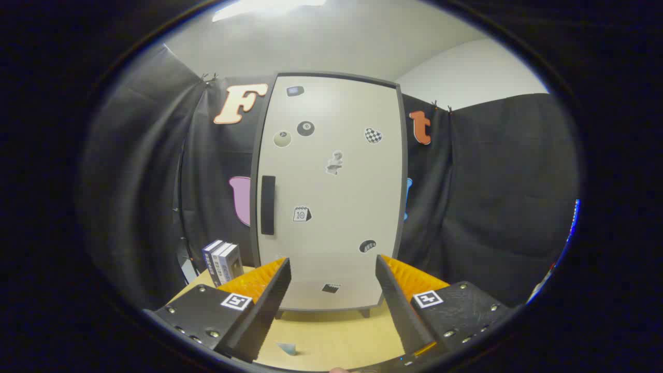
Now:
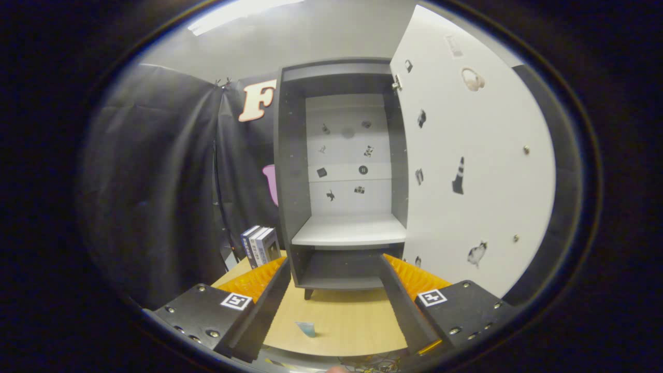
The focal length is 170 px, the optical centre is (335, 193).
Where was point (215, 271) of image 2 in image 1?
[174, 283]
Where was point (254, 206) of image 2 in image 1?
[216, 219]
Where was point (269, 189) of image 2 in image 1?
[234, 202]
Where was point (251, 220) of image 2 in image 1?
[212, 234]
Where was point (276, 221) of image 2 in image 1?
[240, 237]
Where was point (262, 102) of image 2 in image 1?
[242, 106]
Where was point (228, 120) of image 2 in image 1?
[202, 120]
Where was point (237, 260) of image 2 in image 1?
[196, 273]
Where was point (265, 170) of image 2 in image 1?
[232, 181]
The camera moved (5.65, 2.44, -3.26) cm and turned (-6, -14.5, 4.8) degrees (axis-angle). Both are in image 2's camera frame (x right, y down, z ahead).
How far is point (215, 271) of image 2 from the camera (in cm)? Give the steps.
In image 1: (174, 283)
Lens distortion: too large to triangulate
Depth by eye ≈ 80.2 cm
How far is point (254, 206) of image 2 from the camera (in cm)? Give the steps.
In image 1: (216, 219)
Lens distortion: too large to triangulate
Depth by eye ≈ 90.3 cm
